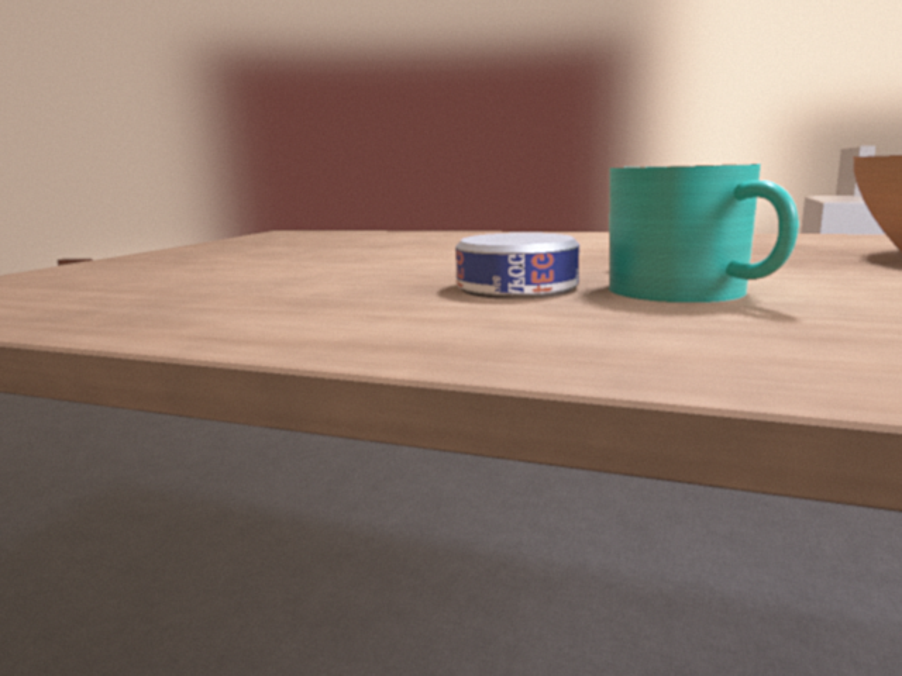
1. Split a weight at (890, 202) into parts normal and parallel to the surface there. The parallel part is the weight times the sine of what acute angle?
~63 deg
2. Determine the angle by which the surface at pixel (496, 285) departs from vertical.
~0 deg
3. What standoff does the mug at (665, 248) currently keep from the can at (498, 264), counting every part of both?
~0.8 inches
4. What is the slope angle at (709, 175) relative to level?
~89 deg
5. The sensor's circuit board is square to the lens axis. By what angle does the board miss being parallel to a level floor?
~75 deg
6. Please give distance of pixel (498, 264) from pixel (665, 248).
~4.0 inches
